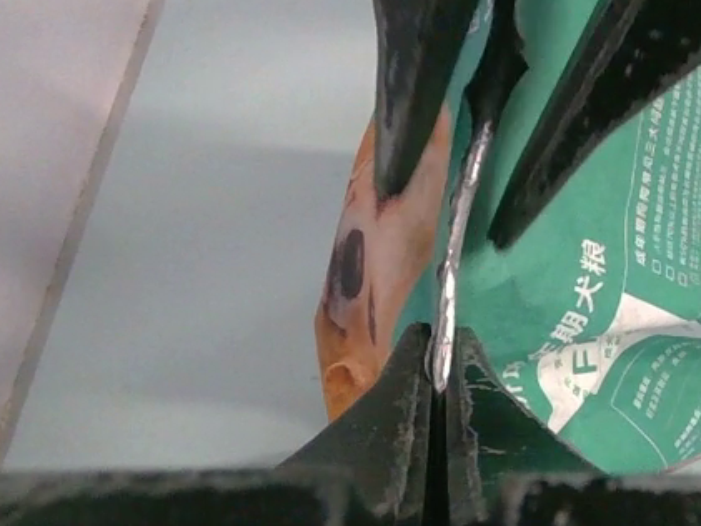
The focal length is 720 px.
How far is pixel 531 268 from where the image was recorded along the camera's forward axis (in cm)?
16.1

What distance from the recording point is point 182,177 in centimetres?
60.3

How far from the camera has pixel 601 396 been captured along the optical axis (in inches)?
8.51

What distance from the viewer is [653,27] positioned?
0.278ft

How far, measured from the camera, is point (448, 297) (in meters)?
0.122

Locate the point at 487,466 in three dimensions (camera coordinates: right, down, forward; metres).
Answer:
(0.015, 0.022, 0.078)

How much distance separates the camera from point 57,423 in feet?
1.872

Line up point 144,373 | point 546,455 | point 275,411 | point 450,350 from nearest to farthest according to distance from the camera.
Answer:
point 546,455
point 450,350
point 275,411
point 144,373

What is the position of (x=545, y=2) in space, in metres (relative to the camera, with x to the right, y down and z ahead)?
(0.036, -0.048, 0.126)

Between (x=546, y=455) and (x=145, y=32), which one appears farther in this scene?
(x=145, y=32)

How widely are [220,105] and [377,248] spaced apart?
0.464 metres

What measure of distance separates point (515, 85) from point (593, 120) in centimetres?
2.6

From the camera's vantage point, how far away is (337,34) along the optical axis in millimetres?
592

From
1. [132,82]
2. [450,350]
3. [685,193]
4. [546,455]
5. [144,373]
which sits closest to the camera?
[546,455]

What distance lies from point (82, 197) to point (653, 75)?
0.610 metres

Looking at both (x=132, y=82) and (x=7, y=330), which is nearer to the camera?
(x=7, y=330)

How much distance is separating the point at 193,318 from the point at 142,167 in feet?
0.494

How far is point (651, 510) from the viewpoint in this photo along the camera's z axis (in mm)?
32

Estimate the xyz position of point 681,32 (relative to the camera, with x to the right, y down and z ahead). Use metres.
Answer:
(0.041, -0.029, 0.084)

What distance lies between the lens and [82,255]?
61.5cm

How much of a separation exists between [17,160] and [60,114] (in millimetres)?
56

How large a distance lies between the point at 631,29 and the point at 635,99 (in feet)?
0.037

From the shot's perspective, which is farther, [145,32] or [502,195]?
[145,32]
